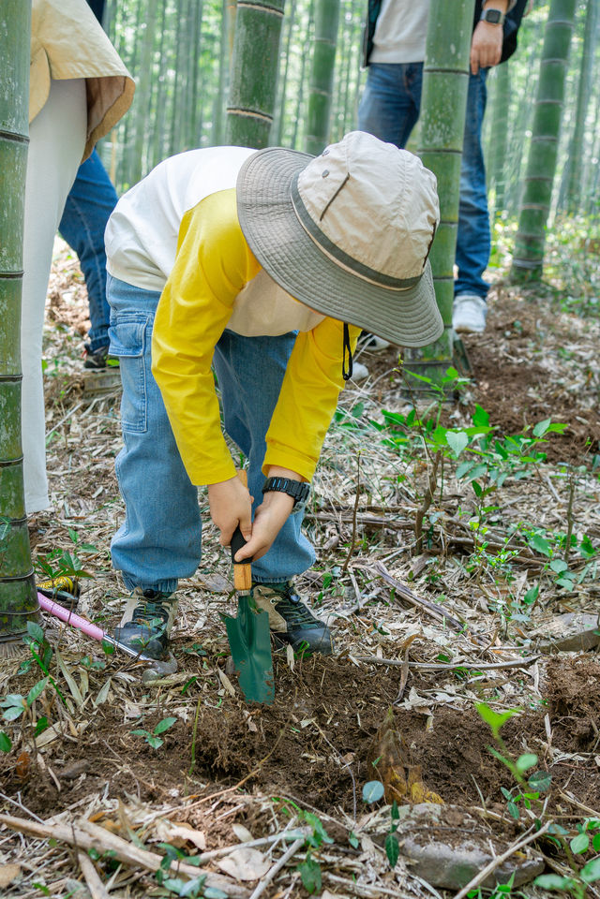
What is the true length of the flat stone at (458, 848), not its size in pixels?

0.17 m

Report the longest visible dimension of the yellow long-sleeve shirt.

0.43 m

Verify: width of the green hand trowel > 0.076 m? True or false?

false

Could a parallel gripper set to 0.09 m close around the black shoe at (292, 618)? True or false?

true

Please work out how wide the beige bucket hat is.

0.29 m

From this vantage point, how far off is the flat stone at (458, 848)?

1.35 m

